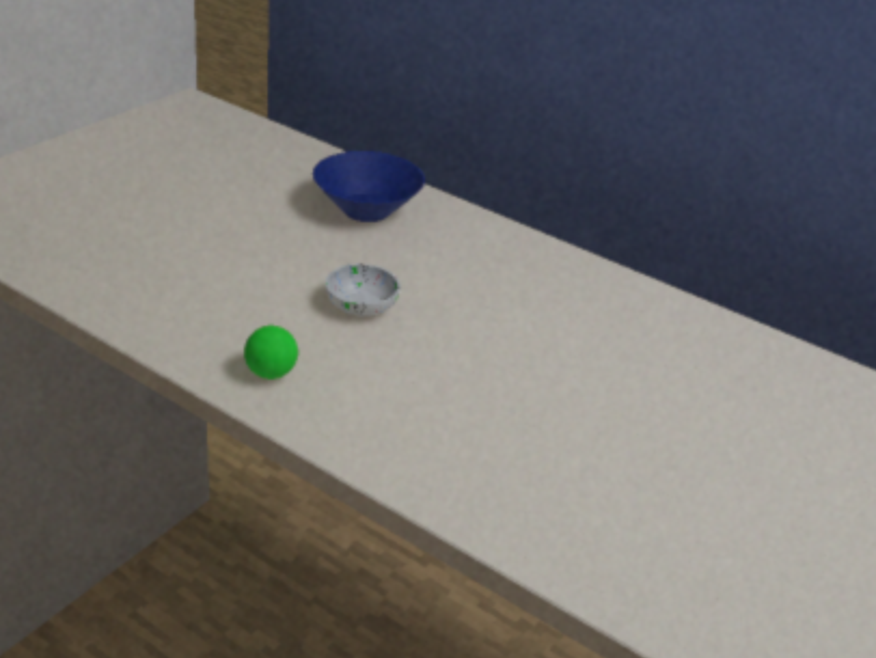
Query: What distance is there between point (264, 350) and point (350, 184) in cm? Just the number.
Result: 43.6
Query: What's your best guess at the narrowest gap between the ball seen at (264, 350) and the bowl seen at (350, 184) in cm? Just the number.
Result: 27.9
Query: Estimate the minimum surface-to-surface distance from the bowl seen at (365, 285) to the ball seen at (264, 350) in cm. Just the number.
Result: 9.6
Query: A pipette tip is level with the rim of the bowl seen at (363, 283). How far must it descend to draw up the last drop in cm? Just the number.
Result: 2.7
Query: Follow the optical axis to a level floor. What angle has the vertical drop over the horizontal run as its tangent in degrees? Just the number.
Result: 35
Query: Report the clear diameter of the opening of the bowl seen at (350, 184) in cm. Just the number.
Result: 14.5
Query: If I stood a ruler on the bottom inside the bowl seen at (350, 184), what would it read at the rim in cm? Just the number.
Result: 4.5
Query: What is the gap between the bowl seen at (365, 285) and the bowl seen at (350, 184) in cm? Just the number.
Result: 11.4
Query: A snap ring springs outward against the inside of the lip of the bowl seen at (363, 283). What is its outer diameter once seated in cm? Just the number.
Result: 8.0
